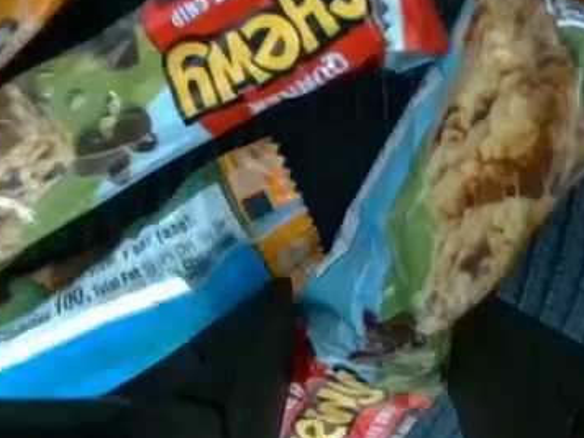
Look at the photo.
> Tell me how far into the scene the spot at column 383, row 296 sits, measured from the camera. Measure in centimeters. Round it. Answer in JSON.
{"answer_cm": 8}
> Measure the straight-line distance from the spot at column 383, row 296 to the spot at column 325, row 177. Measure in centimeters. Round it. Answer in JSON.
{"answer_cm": 3}
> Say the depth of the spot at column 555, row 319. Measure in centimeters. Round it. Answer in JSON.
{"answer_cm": 10}
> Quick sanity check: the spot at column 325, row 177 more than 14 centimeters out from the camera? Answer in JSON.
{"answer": false}
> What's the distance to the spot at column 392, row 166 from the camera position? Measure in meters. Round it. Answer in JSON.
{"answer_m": 0.09}
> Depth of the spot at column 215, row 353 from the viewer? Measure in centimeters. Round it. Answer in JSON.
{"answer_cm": 7}
